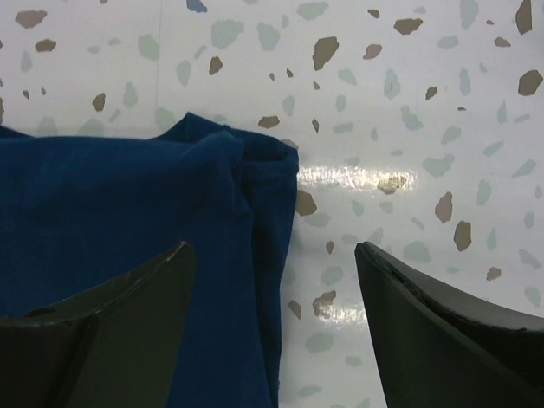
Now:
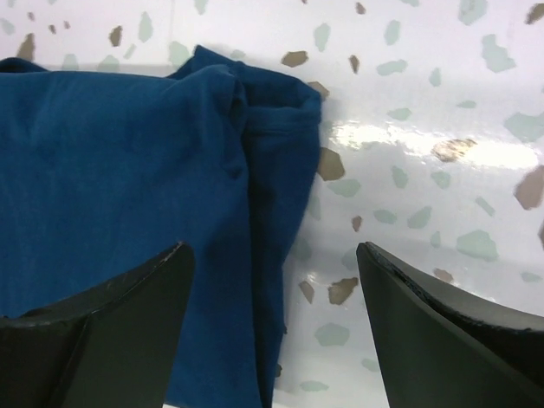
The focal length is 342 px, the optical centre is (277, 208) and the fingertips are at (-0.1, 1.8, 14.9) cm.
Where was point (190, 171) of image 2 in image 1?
[202, 218]
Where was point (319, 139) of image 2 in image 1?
[297, 184]
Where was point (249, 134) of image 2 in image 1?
[247, 184]
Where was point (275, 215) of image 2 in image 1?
[270, 248]
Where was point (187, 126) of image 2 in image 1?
[200, 182]
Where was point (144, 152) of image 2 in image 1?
[155, 206]
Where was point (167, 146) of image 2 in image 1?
[180, 199]
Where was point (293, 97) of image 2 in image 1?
[273, 152]
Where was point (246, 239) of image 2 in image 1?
[251, 270]
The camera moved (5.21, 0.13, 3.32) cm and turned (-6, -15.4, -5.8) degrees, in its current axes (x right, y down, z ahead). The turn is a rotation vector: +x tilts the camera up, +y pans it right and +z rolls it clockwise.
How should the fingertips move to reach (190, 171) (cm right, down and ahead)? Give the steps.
In image 1: (202, 218)
Lens distortion: small
Corrected for the turn = (202, 218) rotated by (6, 15.4, 5.8) degrees = (296, 179)
Disparity in x = 296 - 190 = 106 px
Pixels from centre = 296 - 277 = 19 px
Depth = (focal length × move right - pixels from centre × move ahead) / disparity = (342 × 5.21 - 19 × 3.32) / 106 = (1781.82 - 63.08) / 106 = 1718.74 / 106 = 16.2 cm
Right of the camera = (x - centre x) × depth / focal length = (190 - 277) × 16.2 / 342 = -4.1 cm
Down from the camera = (y - centre y) × depth / focal length = (171 - 208) × 16.2 / 342 = -1.8 cm
Offset = (right, down, depth) - fingertips = (-4.1, -1.8, 16.2) - (-0.1, 1.8, 14.9) = (-4.0, -3.6, 1.3) cm
Between the fingers? no
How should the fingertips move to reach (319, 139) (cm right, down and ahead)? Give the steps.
In image 1: (297, 184)
Lens distortion: small
Corrected for the turn = (297, 184) rotated by (6, 15.4, 5.8) degrees = (398, 152)
Disparity in x = 398 - 319 = 79 px
Pixels from centre = 398 - 277 = 121 px
Depth = (focal length × move right - pixels from centre × move ahead) / disparity = (342 × 5.21 - 121 × 3.32) / 79 = (1781.82 - 401.72) / 79 = 1380.1 / 79 = 17.5 cm
Right of the camera = (x - centre x) × depth / focal length = (319 - 277) × 17.5 / 342 = 2.1 cm
Down from the camera = (y - centre y) × depth / focal length = (139 - 208) × 17.5 / 342 = -3.5 cm
Offset = (right, down, depth) - fingertips = (2.1, -3.5, 17.5) - (-0.1, 1.8, 14.9) = (2.2, -5.3, 2.6) cm
Between the fingers? no
